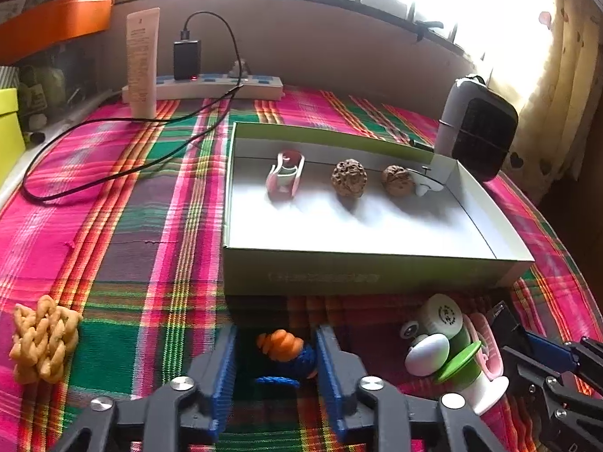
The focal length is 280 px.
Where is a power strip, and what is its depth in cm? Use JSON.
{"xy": [210, 85], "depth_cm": 34.0}
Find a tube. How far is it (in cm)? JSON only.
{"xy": [141, 57], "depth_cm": 22.2}
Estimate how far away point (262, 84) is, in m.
0.352
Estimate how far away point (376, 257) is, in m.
0.125
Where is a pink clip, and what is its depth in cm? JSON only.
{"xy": [284, 176], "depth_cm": 19.3}
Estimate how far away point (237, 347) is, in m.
0.116
